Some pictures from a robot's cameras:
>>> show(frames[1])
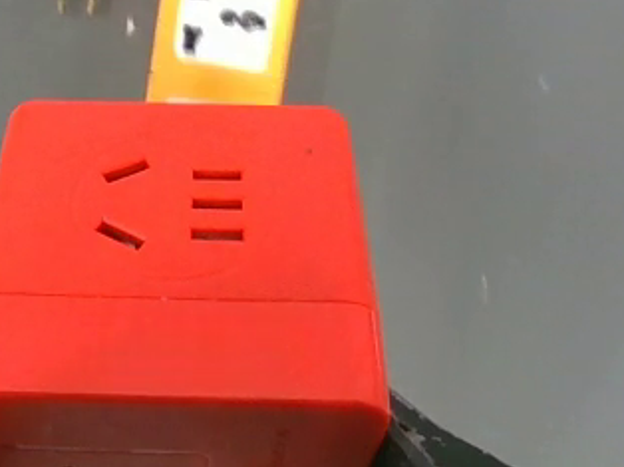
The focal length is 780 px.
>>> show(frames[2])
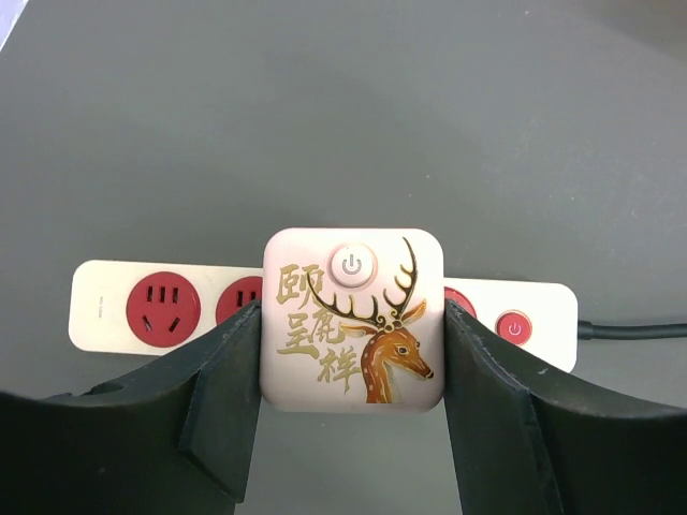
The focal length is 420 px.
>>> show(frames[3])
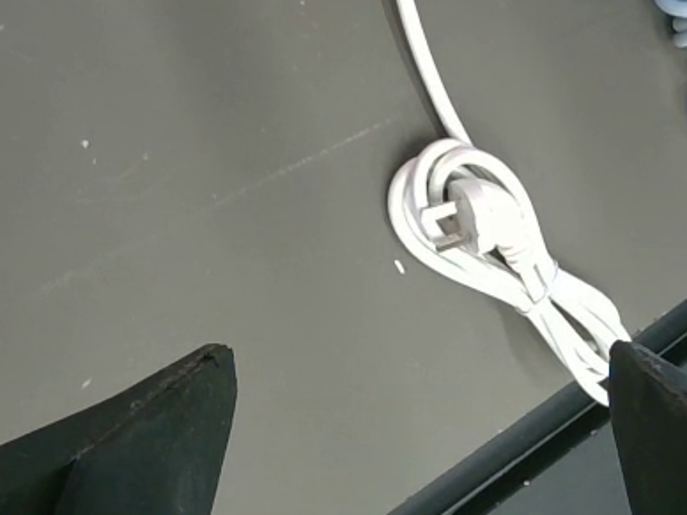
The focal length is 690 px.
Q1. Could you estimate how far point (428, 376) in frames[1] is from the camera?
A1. 343 millimeters

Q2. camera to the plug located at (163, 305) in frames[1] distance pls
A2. 105 millimeters

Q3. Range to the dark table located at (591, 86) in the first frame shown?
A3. 338 millimeters

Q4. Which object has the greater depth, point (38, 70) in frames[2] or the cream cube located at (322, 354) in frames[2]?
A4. Point (38, 70) in frames[2]

